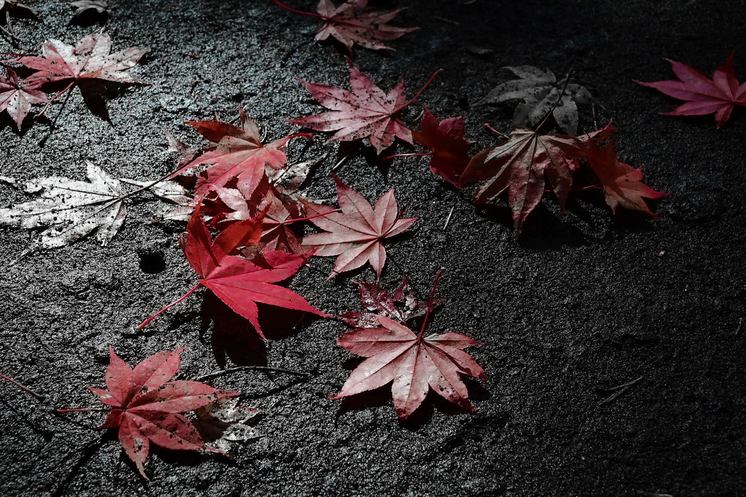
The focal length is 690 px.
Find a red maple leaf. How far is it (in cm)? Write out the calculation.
Pixel: (239, 270)
Edge pixels: (181, 240), (327, 314)
Apparent size = √((327 - 181)² + (314 - 240)²) = 164 px
True size ≈ 6.7 cm
Depth = focal length · true size / apparent size = 690 · 6.7 / 164 = 28.2 cm
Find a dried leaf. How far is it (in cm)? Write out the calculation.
Pixel: (541, 98)
Edge pixels: (494, 88), (592, 101)
Apparent size = √((592 - 494)² + (101 - 88)²) = 99 px
True size ≈ 5.3 cm
Depth = focal length · true size / apparent size = 690 · 5.3 / 99 = 36.9 cm
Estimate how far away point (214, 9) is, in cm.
41.5
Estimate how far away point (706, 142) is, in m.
0.363
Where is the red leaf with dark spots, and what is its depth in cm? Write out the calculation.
Pixel: (410, 363)
Edge pixels: (338, 343), (485, 375)
Apparent size = √((485 - 338)² + (375 - 343)²) = 150 px
True size ≈ 6.1 cm
Depth = focal length · true size / apparent size = 690 · 6.1 / 150 = 28.1 cm
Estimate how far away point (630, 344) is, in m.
0.296
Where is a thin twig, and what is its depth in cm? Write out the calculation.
Pixel: (250, 369)
Edge pixels: (192, 379), (309, 373)
Apparent size = √((309 - 192)² + (379 - 373)²) = 117 px
True size ≈ 4.8 cm
Depth = focal length · true size / apparent size = 690 · 4.8 / 117 = 28.3 cm
